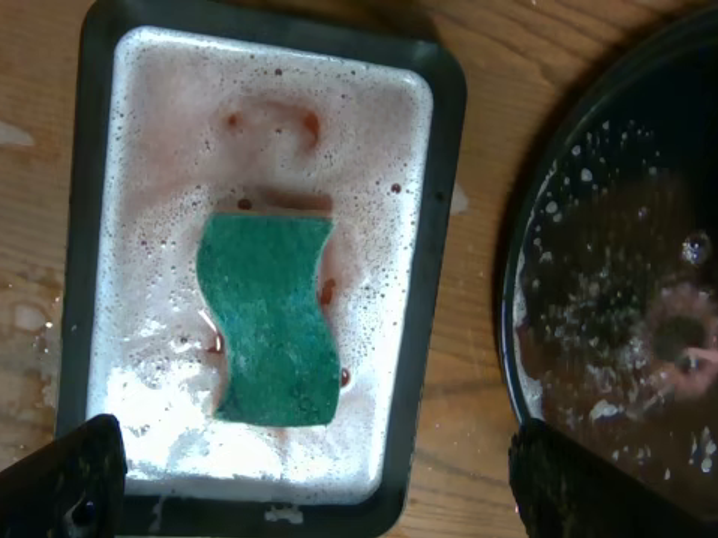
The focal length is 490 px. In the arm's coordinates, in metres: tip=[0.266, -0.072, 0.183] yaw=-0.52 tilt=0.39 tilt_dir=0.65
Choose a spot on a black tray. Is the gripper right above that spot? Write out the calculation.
Black tray: pixel (192, 517)
Going straight down, the gripper lands at: (268, 304)
Error right in the image ≈ -0.042 m
Error up in the image ≈ -0.123 m
Image right, in the arm's axes = (cos(yaw), sin(yaw)) = (cos(-0.52), sin(-0.52)) = (0.868, -0.497)
Image up, in the arm's axes = (-sin(yaw), cos(yaw)) = (0.497, 0.868)
Move = error right × image right + error up × image up = -0.042 × (0.868, -0.497) + (-0.123) × (0.497, 0.868) = (-0.098, -0.086) m
New position = tip + move = (0.266, -0.072) + (-0.098, -0.086) = (0.168, -0.158) m
Length of the move = √((-0.098)² + (-0.086)²) = 0.130 m
Lined up (within 0.02 m)? 0.130 ≥ 0.02, so no
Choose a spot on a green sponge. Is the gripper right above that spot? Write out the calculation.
Green sponge: pixel (260, 249)
Going straight down, the gripper lands at: (268, 304)
Error right in the image ≈ -0.005 m
Error up in the image ≈ 0.028 m
Image right, in the arm's axes = (cos(yaw), sin(yaw)) = (cos(-0.52), sin(-0.52)) = (0.868, -0.497)
Image up, in the arm's axes = (-sin(yaw), cos(yaw)) = (0.497, 0.868)
Move = error right × image right + error up × image up = -0.005 × (0.868, -0.497) + 0.028 × (0.497, 0.868) = (0.010, 0.027) m
New position = tip + move = (0.266, -0.072) + (0.010, 0.027) = (0.276, -0.045) m
Length of the move = √(0.010² + 0.027²) = 0.029 m
Lined up (within 0.02 m)? 0.029 ≥ 0.02, so no
